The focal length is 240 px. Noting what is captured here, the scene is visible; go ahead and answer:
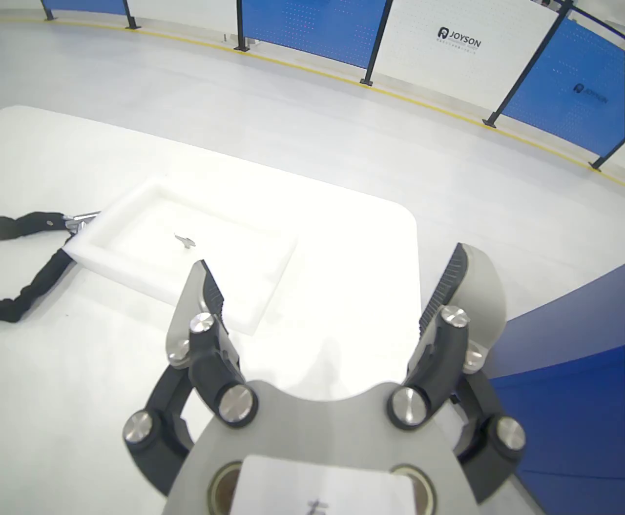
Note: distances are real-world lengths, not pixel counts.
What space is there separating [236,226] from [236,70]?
269.7 cm

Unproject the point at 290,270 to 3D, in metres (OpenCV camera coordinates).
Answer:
(-0.044, 0.040, 0.355)

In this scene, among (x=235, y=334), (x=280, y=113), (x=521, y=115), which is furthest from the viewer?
(x=521, y=115)

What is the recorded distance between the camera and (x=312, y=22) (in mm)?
2279

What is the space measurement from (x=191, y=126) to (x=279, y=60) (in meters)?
1.694

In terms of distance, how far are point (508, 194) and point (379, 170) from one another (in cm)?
114.4

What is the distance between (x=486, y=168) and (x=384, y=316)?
2.405 metres

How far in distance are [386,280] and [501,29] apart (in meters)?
2.873

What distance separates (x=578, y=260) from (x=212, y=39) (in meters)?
4.166

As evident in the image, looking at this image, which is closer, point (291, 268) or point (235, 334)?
point (235, 334)

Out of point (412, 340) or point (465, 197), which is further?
point (465, 197)

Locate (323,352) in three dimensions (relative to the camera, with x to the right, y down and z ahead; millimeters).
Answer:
(4, 137, 292)

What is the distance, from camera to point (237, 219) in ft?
1.168

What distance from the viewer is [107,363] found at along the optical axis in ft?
0.772

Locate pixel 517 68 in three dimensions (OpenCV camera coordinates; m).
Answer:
(1.810, -1.629, 2.065)

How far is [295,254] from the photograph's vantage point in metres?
0.371

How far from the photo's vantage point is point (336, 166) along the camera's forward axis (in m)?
1.704

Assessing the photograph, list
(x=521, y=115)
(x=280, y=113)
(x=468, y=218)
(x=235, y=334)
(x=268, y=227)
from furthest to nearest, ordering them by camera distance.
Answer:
(x=521, y=115)
(x=280, y=113)
(x=468, y=218)
(x=268, y=227)
(x=235, y=334)

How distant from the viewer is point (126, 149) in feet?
1.441

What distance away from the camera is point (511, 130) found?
2551 millimetres

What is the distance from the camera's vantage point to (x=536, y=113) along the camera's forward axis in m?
2.258

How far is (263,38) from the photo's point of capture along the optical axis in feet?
8.212

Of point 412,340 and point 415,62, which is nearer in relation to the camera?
point 412,340
